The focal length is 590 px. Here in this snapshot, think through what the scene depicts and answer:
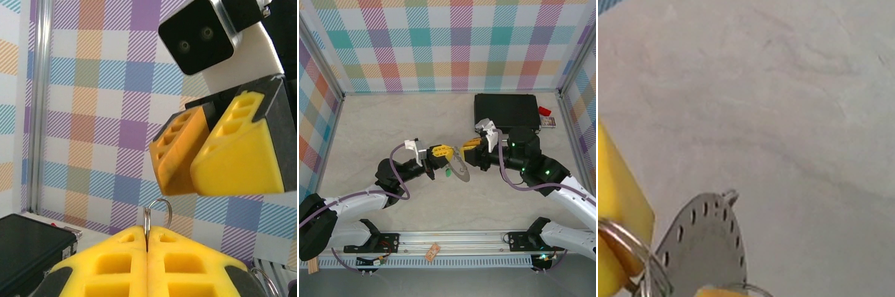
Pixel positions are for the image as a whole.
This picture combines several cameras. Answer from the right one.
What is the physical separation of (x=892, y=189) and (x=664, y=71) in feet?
0.889

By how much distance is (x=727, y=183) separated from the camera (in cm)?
52.6

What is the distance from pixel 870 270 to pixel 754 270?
0.082 m

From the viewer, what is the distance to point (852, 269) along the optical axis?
1.502 ft

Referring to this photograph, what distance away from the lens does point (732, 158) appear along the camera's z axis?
0.544 meters

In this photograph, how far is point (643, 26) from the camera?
2.299 feet

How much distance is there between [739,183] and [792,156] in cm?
5.2

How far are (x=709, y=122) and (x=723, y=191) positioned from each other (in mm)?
85

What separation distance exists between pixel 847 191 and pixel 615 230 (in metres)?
0.397

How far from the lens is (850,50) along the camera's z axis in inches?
23.87

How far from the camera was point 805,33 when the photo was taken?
0.636 metres

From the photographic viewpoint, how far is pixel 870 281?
17.71 inches

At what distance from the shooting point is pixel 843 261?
0.462m

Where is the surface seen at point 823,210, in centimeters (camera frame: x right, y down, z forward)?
(5.9, 4.8, 49.4)

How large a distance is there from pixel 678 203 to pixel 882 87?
0.214 metres

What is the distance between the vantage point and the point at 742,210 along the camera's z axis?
1.660 feet

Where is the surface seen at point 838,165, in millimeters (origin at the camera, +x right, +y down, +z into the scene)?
(74, 13, 519)

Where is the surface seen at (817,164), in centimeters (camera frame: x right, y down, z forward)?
(5.8, 1.3, 52.4)
